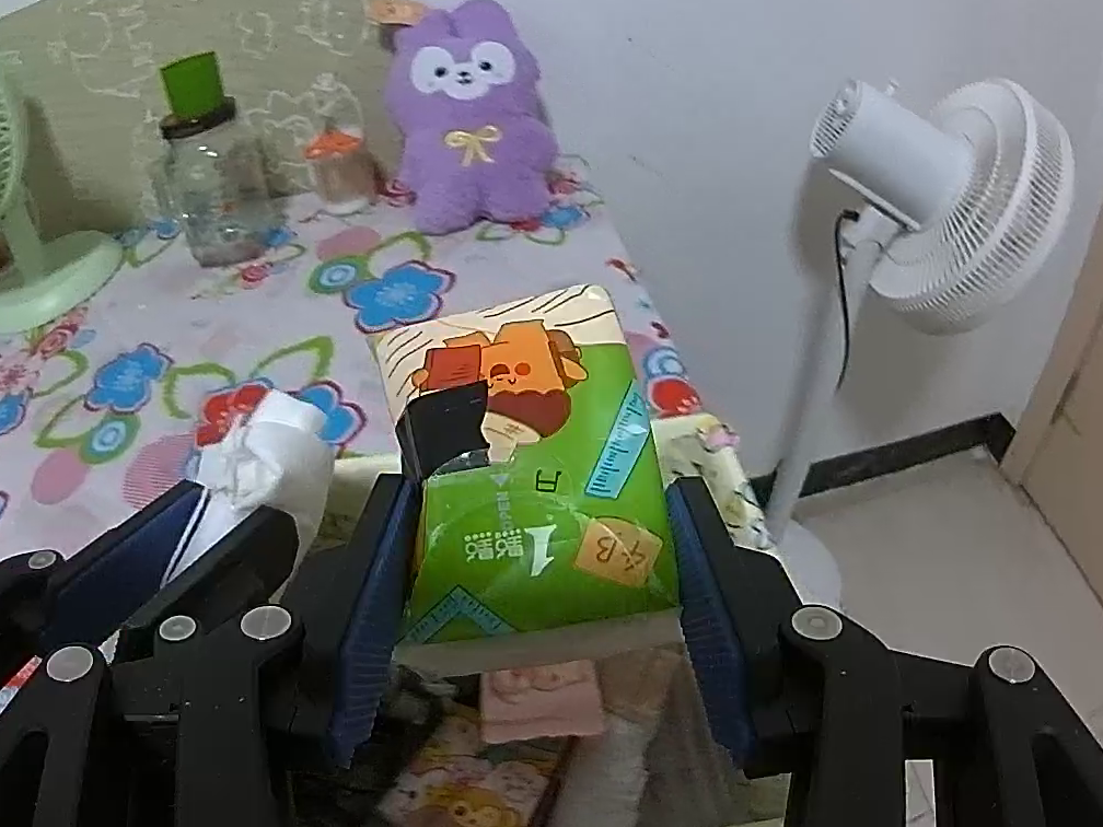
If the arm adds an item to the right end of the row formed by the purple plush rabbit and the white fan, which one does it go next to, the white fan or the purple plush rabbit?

the white fan

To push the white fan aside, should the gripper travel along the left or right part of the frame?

right

